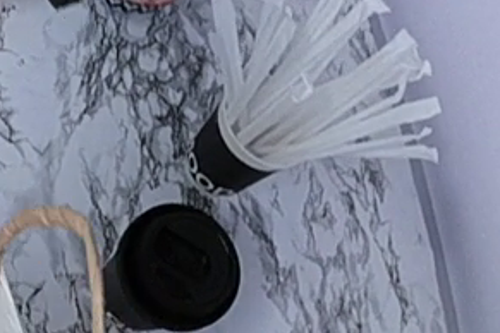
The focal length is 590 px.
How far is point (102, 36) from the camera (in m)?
0.587
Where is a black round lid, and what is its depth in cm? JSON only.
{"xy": [186, 268], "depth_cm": 38.3}
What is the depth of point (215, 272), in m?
0.391
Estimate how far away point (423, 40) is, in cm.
74.5
